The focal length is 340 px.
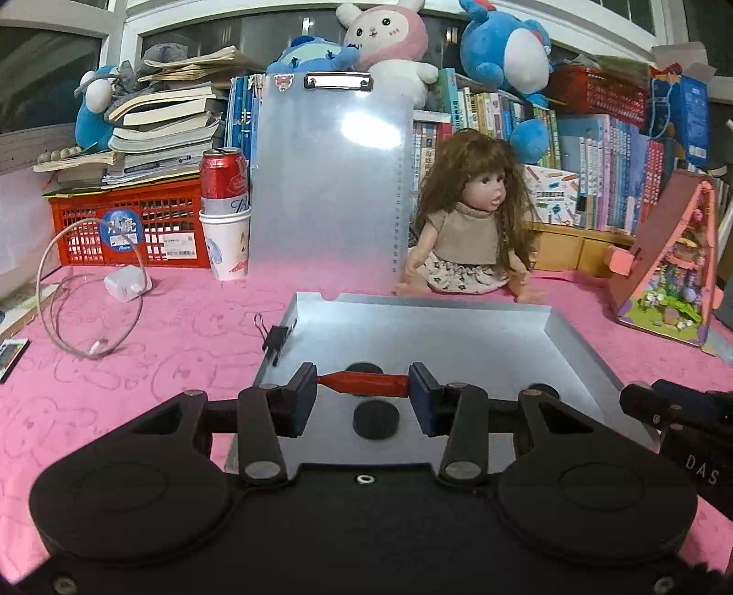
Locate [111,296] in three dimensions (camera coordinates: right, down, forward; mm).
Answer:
(-362, 12, 389)

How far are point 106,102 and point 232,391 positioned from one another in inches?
22.00

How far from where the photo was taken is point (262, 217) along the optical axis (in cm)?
46.1

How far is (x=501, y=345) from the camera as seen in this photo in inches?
13.39

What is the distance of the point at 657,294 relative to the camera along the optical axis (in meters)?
0.36

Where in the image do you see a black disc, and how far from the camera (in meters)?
(375, 419), 0.232 meters

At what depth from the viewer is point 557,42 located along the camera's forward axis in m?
0.53

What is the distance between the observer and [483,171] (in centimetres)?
40.1

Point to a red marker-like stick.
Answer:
[364, 383]

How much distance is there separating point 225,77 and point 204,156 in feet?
0.53

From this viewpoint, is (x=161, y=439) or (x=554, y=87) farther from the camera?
(x=554, y=87)

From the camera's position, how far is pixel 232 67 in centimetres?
41.5

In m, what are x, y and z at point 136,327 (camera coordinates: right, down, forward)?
(-0.266, 0.045, 0.332)

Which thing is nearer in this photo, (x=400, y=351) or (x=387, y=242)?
(x=400, y=351)

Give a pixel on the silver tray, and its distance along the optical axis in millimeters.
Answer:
(481, 334), 357 millimeters

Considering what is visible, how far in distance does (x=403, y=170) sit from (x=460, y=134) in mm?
95

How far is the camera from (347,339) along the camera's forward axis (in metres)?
0.34

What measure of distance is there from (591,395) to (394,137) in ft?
1.33

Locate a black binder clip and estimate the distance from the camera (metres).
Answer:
(276,341), 0.276 metres

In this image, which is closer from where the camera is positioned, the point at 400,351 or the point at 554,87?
the point at 400,351

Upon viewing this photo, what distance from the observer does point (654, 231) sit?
37.3 cm
